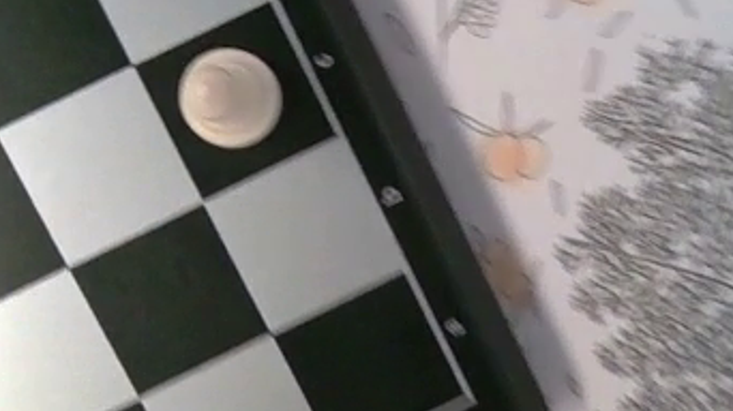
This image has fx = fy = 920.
Width-wise, the white pawn @ column 228, row 80 comes in at 0.020 m.
The board @ column 1, row 352 lies at a distance from the white pawn @ column 228, row 80 of about 0.076 m.
